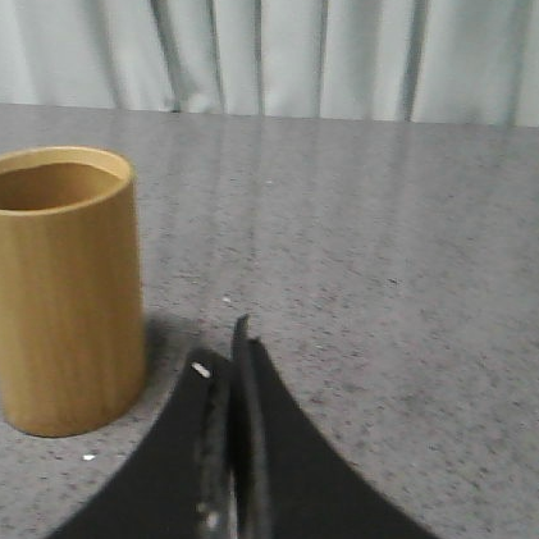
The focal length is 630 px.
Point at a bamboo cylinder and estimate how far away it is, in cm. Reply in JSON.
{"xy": [50, 224], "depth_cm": 27.0}
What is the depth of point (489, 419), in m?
0.326
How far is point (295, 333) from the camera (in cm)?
39.4
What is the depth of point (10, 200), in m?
0.330
